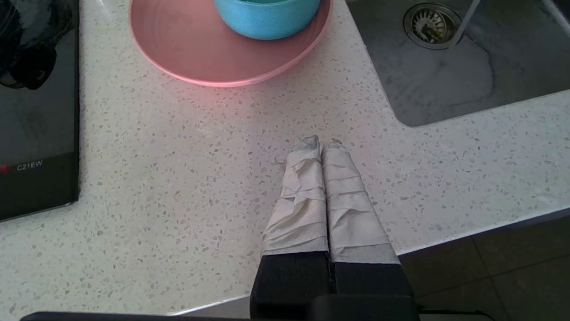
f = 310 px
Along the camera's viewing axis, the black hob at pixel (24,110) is 29.8 cm out.
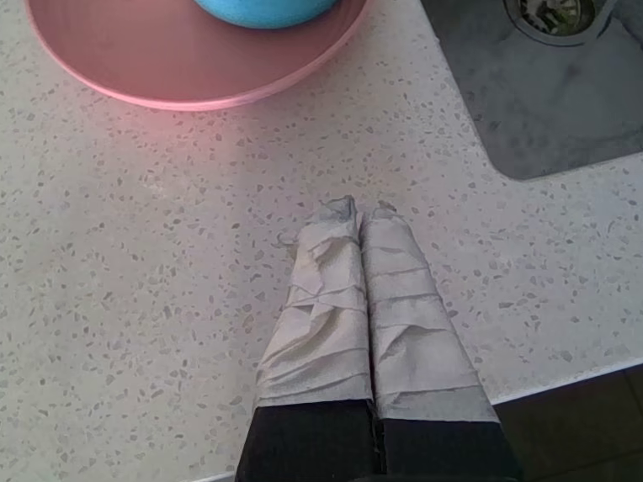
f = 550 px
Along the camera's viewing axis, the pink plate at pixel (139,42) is 31.1 cm out.
